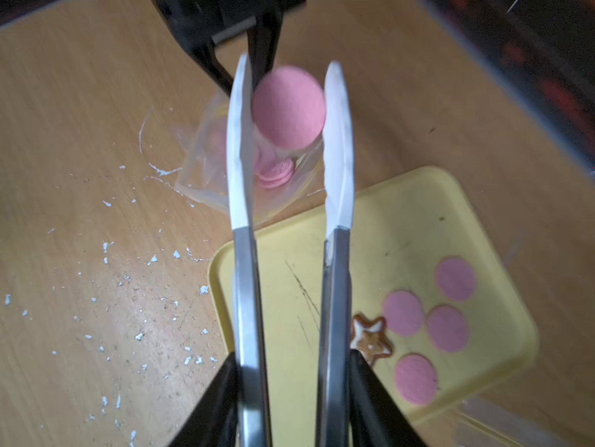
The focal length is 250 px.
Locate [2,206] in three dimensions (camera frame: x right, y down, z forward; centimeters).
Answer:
(-35.4, -1.9, 28.5)

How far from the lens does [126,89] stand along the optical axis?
0.331m

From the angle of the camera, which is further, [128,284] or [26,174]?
[26,174]

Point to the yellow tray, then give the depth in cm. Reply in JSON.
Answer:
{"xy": [409, 216], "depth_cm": 30.2}

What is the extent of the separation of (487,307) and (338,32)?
1.275 feet

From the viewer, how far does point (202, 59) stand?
0.483 feet

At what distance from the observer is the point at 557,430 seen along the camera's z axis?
257 millimetres

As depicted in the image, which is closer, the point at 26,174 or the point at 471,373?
the point at 471,373

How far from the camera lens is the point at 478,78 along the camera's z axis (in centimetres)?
36.0

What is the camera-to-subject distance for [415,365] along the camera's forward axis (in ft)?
0.856

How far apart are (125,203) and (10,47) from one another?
0.299 meters

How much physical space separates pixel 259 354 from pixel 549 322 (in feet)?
1.165

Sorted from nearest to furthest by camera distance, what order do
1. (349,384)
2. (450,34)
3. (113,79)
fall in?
(349,384)
(113,79)
(450,34)

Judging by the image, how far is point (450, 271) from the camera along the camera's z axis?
28.8cm

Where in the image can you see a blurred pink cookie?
(288, 107)

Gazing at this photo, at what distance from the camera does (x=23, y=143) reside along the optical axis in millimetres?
306

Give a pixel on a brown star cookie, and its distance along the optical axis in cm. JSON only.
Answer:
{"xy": [370, 341], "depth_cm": 26.6}

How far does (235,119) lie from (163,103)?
0.295m

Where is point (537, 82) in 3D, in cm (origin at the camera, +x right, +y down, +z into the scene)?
(32.1, -17.6, 34.5)

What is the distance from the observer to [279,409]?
9.75 inches
